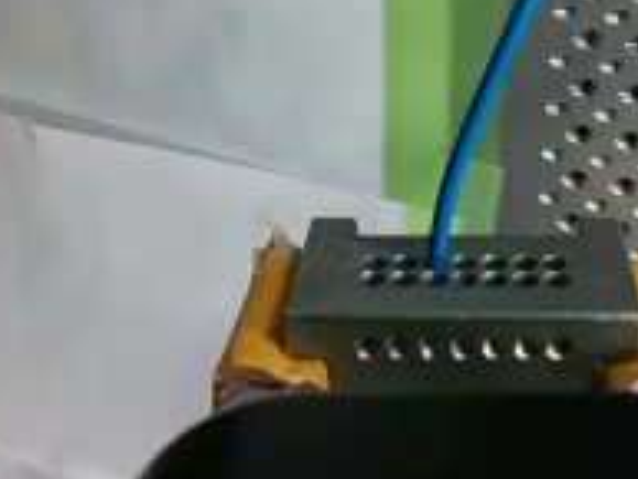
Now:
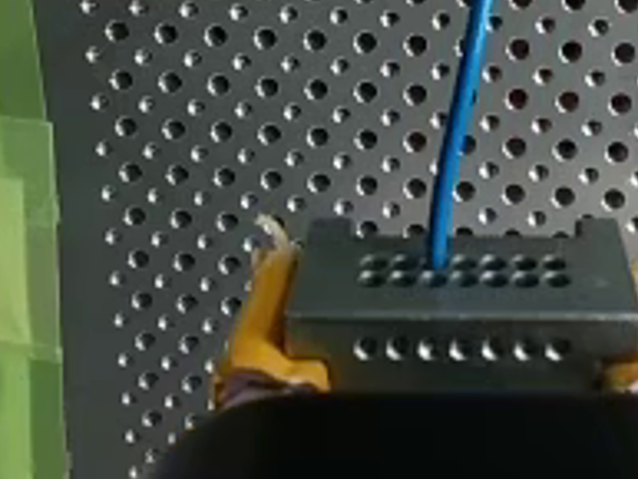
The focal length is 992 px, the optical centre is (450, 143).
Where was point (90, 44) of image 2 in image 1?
[555, 98]
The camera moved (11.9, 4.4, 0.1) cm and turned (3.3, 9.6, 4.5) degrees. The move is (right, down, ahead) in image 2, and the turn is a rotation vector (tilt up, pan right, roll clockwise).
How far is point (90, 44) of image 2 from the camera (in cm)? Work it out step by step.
Match in image 1: (555, 98)
Lens distortion: small
With the camera's turn undone = (555, 98) rotated by (-3.3, -9.6, -4.5) degrees = (387, 154)
Disparity in x = 387 - 90 = 297 px
Pixels from centre = 387 - 450 = -63 px
Depth = (focal length × move right - pixels from centre × move ahead) / disparity = (992 × 11.9 - (-63) × 0.1) / 297 = (11804.8 - (-6.3)) / 297 = 11811.1 / 297 = 39.8 cm
